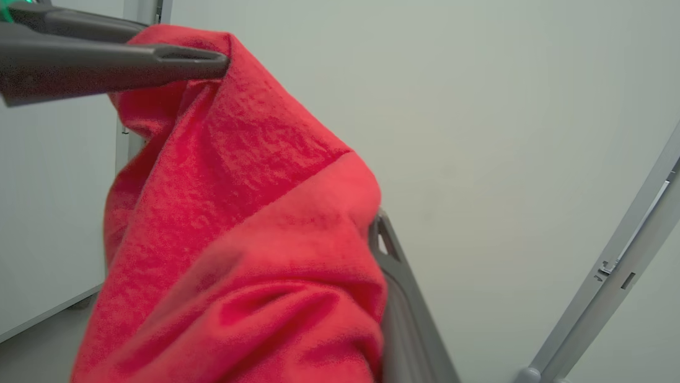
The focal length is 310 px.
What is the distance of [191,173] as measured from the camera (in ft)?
0.47

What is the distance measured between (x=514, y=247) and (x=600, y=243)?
0.15 meters

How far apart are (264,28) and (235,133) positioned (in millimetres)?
542

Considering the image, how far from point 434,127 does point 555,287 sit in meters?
0.38

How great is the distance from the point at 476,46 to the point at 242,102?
0.49 m

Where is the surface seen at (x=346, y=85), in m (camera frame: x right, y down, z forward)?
(0.014, -0.202, 0.577)

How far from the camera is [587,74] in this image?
0.46 metres

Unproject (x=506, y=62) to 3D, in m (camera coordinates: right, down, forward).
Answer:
(0.278, -0.216, 0.488)

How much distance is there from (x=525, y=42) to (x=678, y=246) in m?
0.44

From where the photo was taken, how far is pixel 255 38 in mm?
604

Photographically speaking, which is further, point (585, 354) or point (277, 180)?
point (585, 354)

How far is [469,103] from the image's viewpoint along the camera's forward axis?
523 millimetres

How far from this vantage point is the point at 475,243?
581mm

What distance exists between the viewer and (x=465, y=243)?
1.925ft

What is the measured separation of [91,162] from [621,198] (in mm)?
968

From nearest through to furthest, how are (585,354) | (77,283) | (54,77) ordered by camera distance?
(54,77) < (585,354) < (77,283)

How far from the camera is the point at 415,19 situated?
0.51 m

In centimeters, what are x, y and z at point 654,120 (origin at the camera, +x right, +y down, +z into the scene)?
(50.9, -11.6, 44.8)

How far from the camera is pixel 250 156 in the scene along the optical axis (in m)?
0.14

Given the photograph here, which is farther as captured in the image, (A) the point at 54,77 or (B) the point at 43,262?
(B) the point at 43,262

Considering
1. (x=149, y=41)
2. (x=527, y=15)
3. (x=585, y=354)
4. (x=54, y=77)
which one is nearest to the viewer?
(x=54, y=77)

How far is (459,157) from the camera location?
553mm

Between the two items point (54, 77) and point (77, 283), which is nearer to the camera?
point (54, 77)
